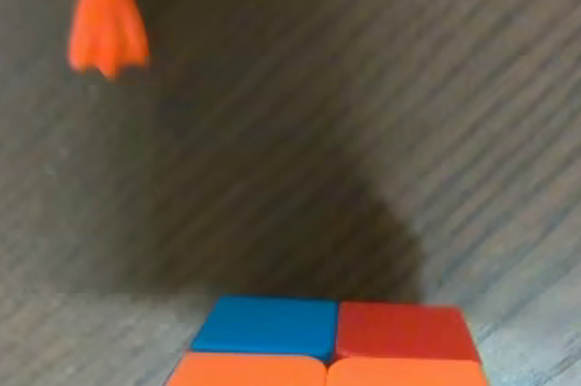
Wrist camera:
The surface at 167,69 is 0.0 cm above the table.
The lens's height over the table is 13.5 cm.
